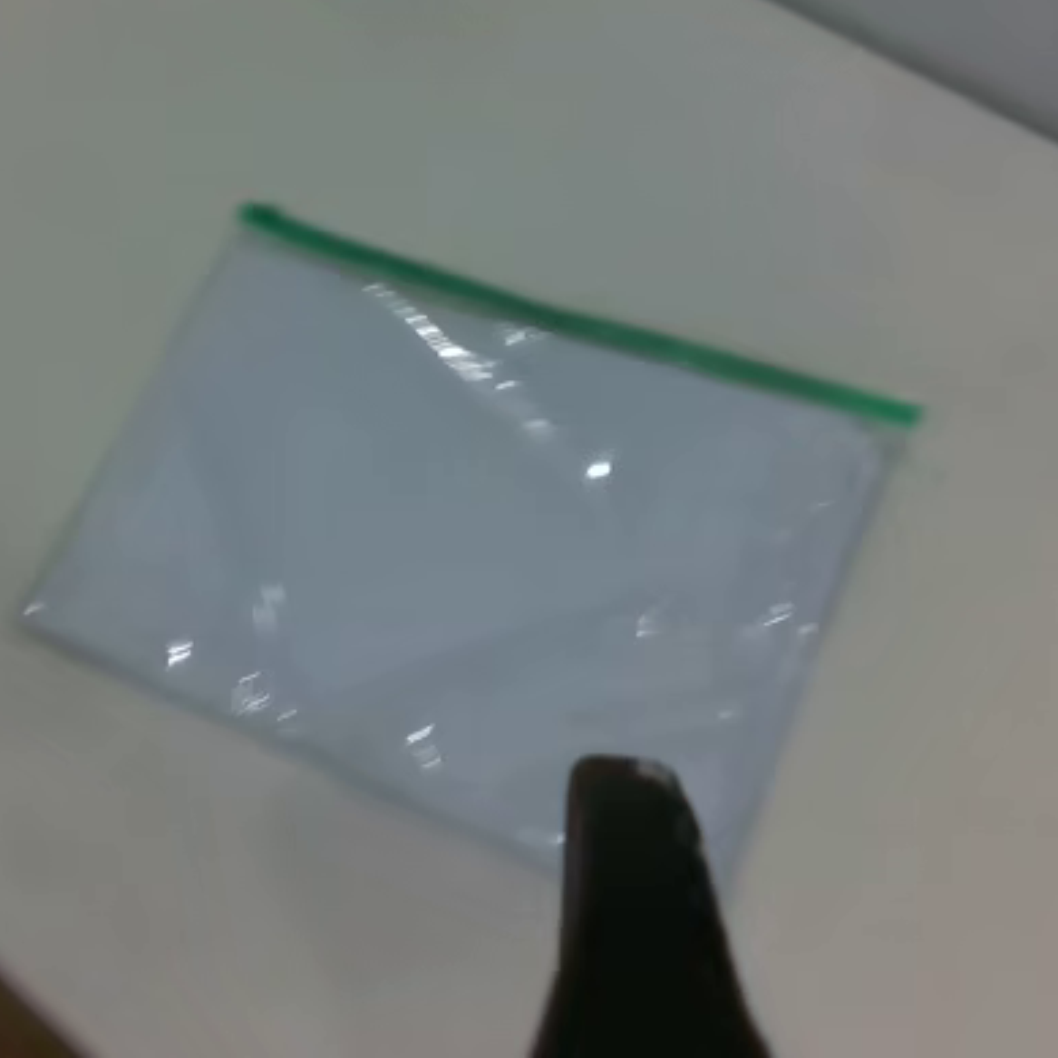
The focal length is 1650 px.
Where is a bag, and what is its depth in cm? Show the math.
Location: (477, 529)
Edge pixels: (144, 394), (808, 668)
Apparent size = sqrt((808 - 144)^2 + (668 - 394)^2) = 718 px
Actual size ≈ 31.3 cm
Depth = focal length * actual size / apparent size = 1650 * 31.3 / 718 = 71.9 cm
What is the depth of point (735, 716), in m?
0.650
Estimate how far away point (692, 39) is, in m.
0.801
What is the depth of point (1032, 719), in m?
0.630
